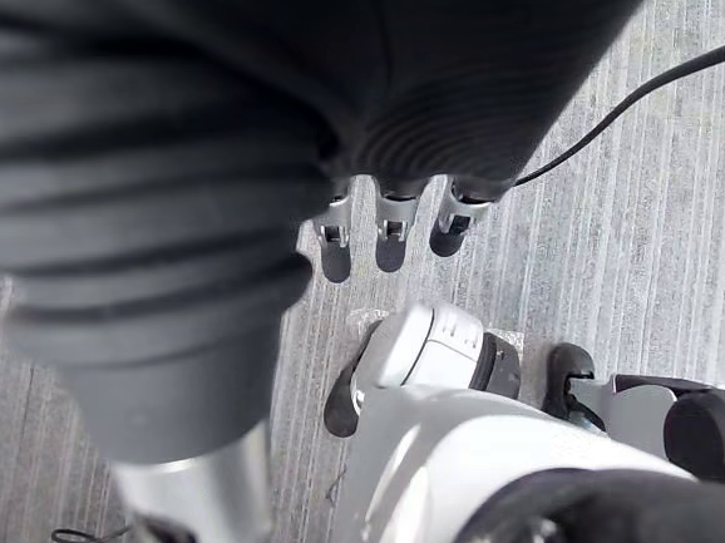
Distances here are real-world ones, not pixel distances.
[INFO] d(pixel (545, 206), pixel (489, 527)): 623 millimetres.
[INFO] pixel (350, 527) distance to camera: 117 millimetres.
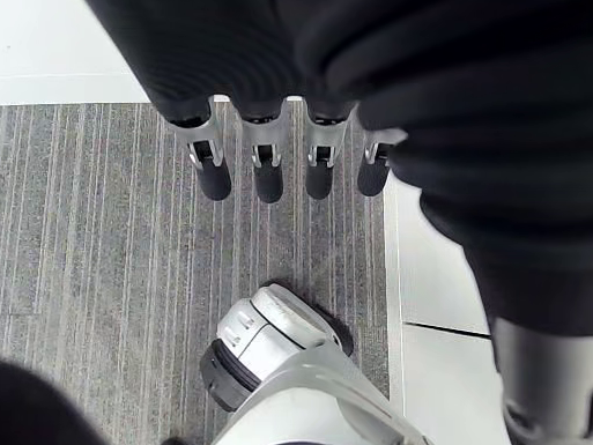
[INFO] d(pixel (569, 408), pixel (34, 274)): 729 millimetres.
[INFO] pixel (251, 87) distance to camera: 85 millimetres.
